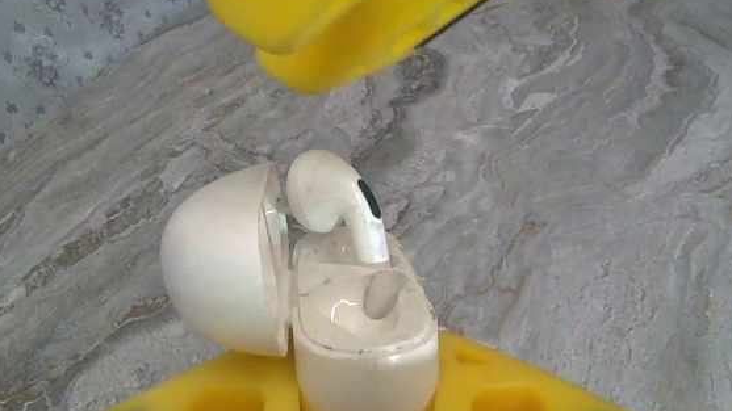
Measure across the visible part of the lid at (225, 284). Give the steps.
Physical size ≈ 2.4 cm
Opposite edges: (221, 179), (228, 349)
Size in the image = √((228 − 221)² + (349 − 179)²) = 170 px
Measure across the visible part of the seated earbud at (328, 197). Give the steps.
Physical size ≈ 2.3 cm
Opposite edges: (293, 162), (388, 257)
Size in the image = √((388 − 293)² + (257 − 162)²) = 134 px
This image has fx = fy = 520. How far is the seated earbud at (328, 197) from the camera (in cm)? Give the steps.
Depth = focal length × physical size / size in the image = 520 × 2.3 / 134 = 8.9 cm
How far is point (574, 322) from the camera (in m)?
0.256
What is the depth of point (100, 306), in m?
0.324
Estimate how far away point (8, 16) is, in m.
0.540
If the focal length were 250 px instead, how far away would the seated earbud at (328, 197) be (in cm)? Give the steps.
Depth = focal length × physical size / size in the image = 250 × 2.3 / 134 = 4.3 cm
